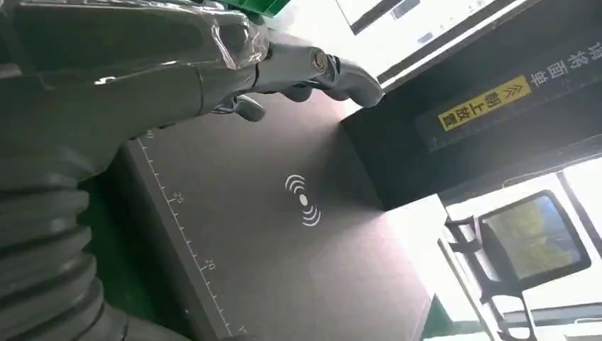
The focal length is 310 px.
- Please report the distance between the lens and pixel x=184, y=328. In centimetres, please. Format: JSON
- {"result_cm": 18.1}
